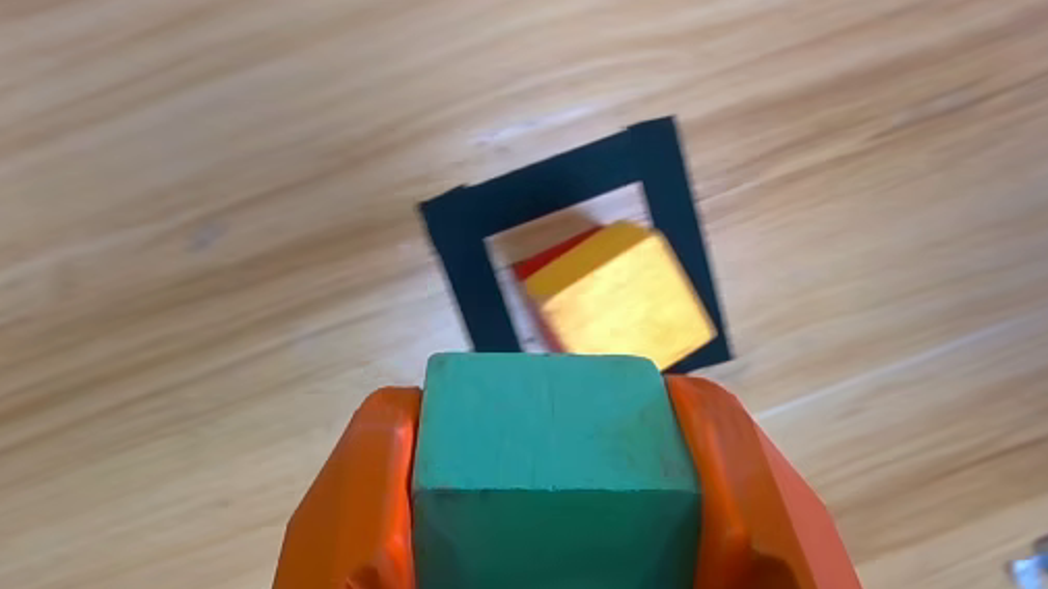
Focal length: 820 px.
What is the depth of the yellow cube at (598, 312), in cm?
24.2
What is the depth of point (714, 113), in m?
0.308
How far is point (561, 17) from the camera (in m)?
0.291
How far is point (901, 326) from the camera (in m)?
0.343
